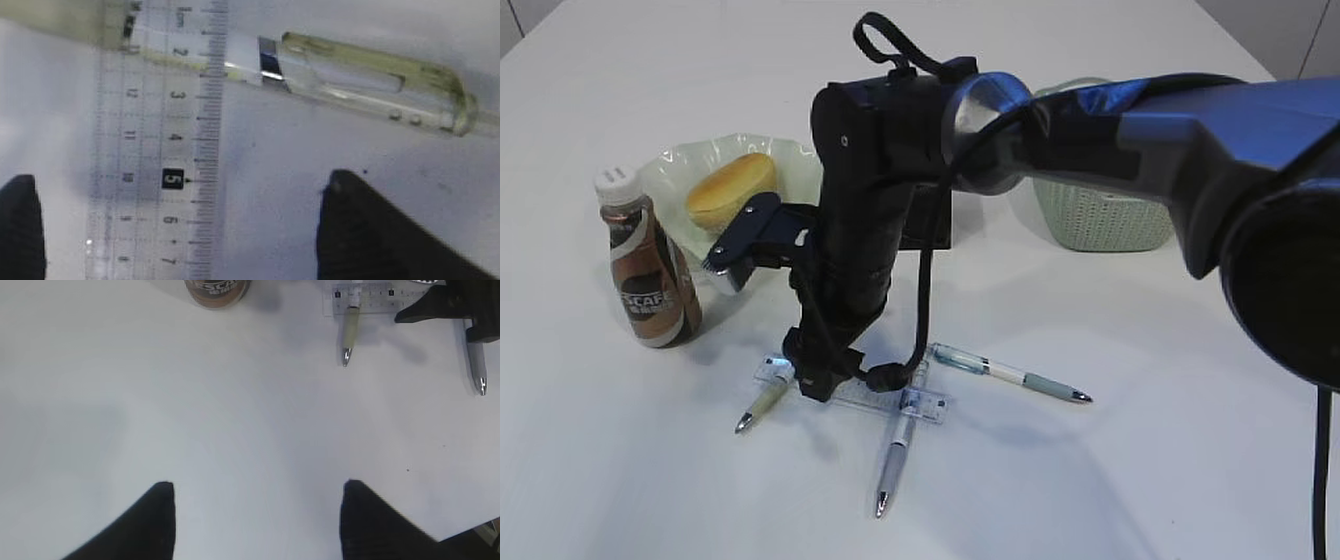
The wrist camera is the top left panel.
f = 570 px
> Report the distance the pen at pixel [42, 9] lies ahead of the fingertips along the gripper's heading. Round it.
0.03 m from the fingertips.
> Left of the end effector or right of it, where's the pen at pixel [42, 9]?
Left, judging by the image.
